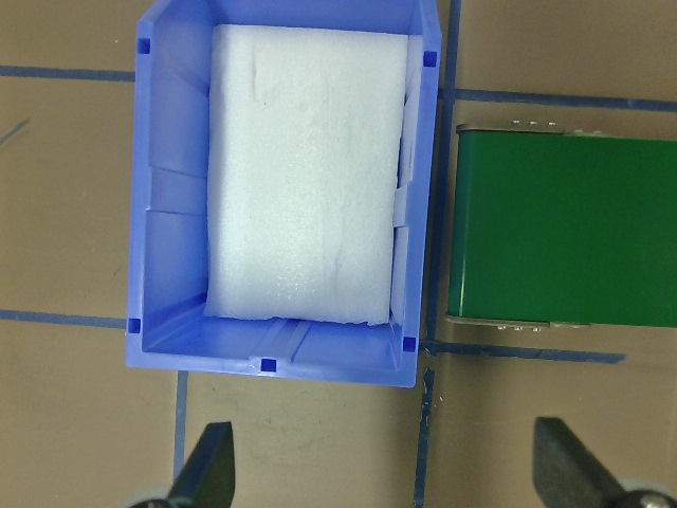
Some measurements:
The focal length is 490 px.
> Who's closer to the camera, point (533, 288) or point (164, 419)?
point (533, 288)
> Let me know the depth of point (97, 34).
approx. 46.2 centimeters
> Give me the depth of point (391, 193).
approx. 42.8 centimeters
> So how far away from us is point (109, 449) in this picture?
approx. 48.8 centimeters
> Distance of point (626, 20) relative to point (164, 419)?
approx. 57.4 centimeters
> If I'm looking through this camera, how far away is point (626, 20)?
approx. 44.2 centimeters
